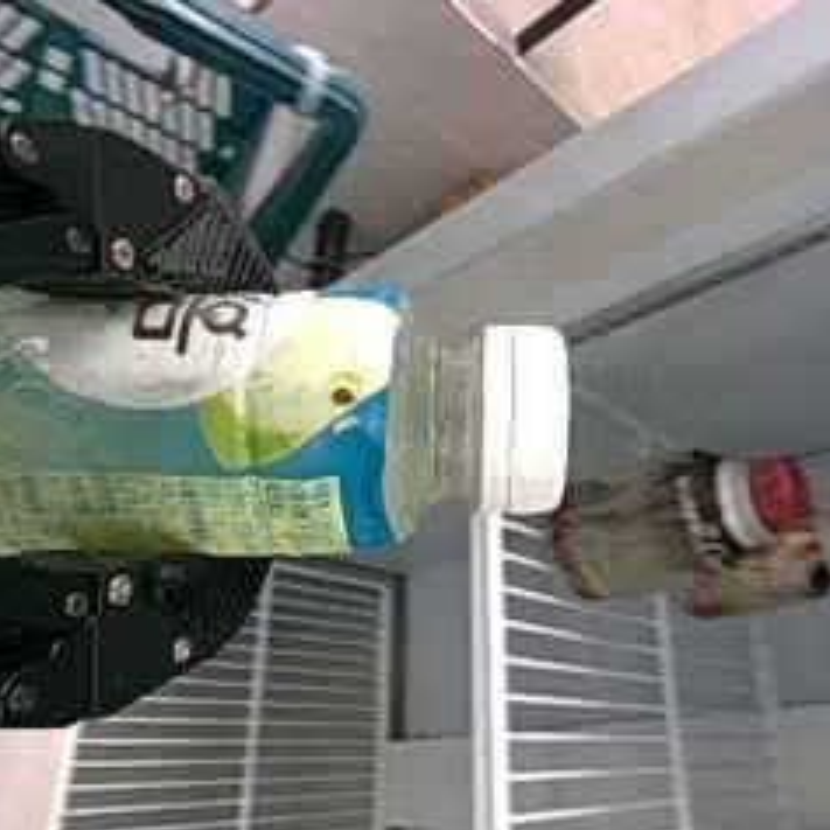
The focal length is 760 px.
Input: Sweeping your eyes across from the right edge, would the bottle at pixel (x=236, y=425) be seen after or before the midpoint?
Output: After
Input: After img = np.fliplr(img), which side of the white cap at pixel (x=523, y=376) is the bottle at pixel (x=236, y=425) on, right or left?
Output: Right
